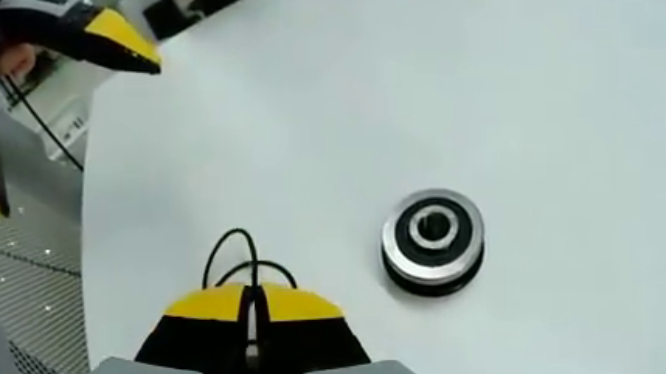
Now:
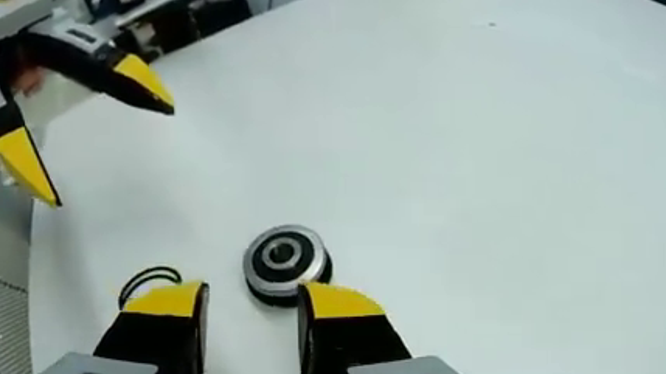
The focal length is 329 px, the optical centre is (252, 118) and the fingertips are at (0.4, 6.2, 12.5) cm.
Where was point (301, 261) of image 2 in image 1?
[454, 236]
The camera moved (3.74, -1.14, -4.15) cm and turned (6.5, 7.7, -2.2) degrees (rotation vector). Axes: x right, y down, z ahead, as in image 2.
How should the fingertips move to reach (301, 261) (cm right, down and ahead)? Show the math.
Match in image 1: (454, 236)
Lens distortion: too large to triangulate
Depth ≈ 14.5 cm
Right of the camera ≈ 2.3 cm
Down from the camera ≈ 6.8 cm
Offset = (right, down, depth) - fingertips = (2.3, 6.8, 14.5) - (0.4, 6.2, 12.5) = (1.9, 0.6, 2.0) cm
Would closing now pinch that exact spot? no
